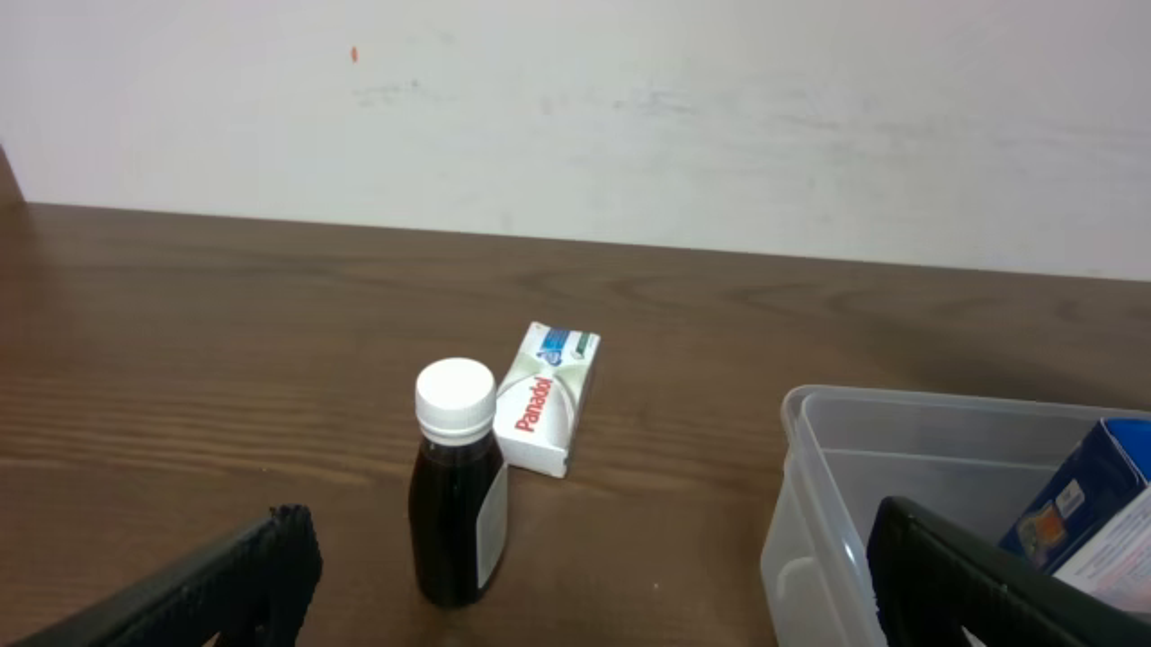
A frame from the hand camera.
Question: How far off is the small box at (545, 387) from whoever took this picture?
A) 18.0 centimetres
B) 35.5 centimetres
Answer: B)

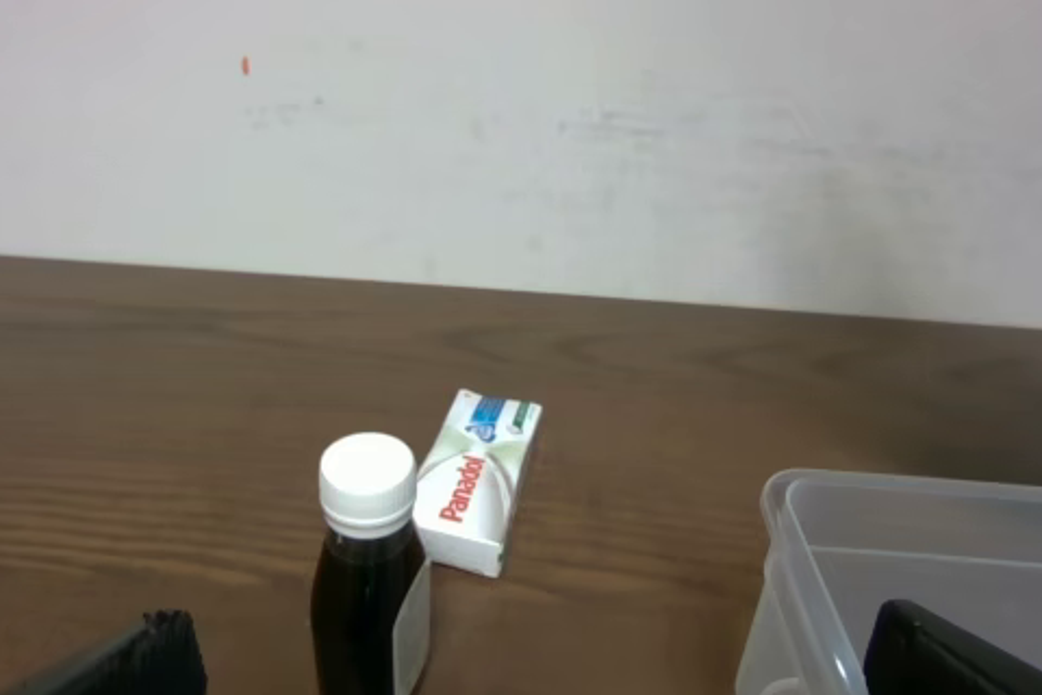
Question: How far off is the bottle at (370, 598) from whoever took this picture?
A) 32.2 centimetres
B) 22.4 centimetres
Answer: B)

